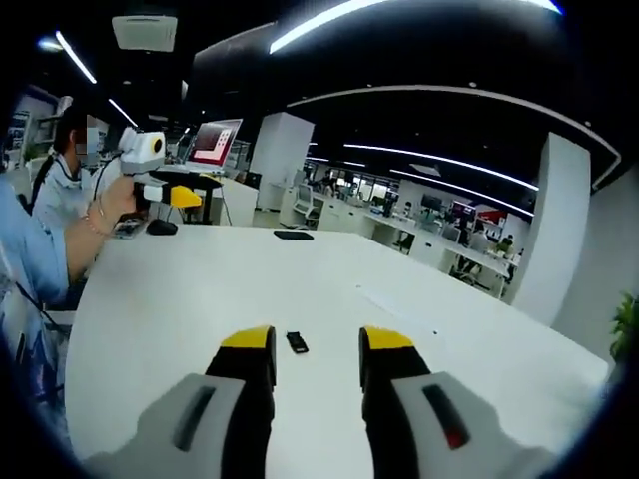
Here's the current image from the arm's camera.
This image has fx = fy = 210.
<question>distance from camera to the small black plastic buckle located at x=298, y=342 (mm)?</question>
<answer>approx. 267 mm</answer>
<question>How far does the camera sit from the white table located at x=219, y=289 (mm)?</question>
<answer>approx. 336 mm</answer>
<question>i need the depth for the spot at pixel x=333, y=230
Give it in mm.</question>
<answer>approx. 2855 mm</answer>
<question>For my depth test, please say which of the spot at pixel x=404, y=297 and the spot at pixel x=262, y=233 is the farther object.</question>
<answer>the spot at pixel x=262, y=233</answer>
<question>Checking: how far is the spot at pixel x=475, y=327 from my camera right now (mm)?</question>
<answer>approx. 392 mm</answer>
